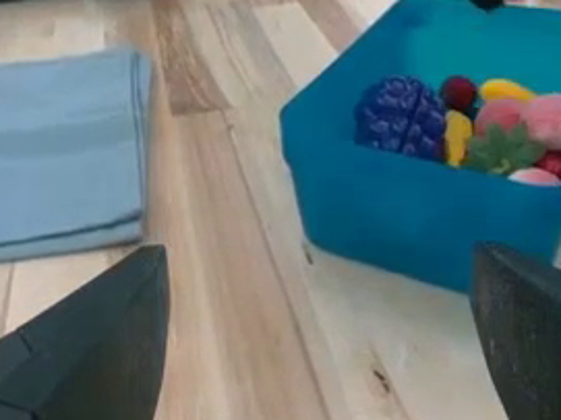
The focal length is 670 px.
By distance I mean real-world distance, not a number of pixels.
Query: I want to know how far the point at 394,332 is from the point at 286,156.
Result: 8.7 cm
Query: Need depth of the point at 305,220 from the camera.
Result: 31.8 cm
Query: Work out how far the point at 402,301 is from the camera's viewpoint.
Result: 29.6 cm
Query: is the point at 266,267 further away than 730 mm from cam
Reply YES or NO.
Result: NO
